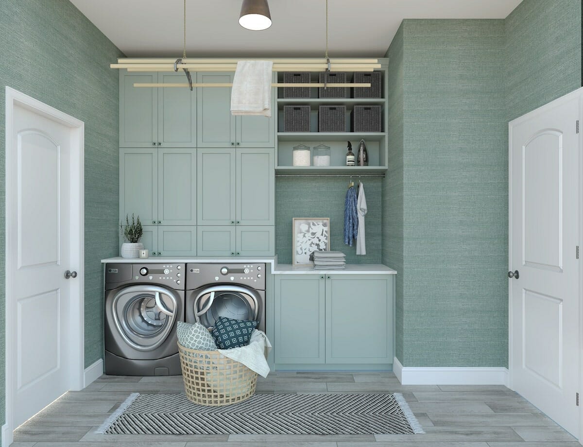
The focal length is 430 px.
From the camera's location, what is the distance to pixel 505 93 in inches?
134

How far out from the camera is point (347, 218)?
4.14m

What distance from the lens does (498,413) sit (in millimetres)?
2904

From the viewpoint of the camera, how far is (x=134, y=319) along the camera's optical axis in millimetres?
3674

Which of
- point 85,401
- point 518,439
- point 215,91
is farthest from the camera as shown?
point 215,91

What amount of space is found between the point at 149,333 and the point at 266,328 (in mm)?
997

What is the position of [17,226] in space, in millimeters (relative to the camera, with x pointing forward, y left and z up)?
(2635, 1682, -16)

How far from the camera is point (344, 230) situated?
13.9 feet

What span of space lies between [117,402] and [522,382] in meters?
2.98

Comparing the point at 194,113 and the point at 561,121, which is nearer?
the point at 561,121

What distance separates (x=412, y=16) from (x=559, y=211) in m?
1.84

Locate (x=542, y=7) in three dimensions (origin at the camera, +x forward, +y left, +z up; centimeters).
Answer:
(289, -169, 146)

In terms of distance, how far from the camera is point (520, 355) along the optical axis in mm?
3217

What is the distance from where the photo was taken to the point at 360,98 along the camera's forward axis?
3.94 metres

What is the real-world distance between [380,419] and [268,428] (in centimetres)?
73

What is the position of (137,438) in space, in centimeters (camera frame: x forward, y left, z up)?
(258, 93, -129)

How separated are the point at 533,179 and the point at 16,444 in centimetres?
370

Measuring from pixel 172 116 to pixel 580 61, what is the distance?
312 centimetres

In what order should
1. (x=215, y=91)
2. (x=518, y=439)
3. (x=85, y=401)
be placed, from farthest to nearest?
(x=215, y=91) > (x=85, y=401) > (x=518, y=439)

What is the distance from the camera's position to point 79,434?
2607 millimetres

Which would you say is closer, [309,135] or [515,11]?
[515,11]

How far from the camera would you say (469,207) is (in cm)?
341

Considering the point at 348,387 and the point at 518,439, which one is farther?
the point at 348,387
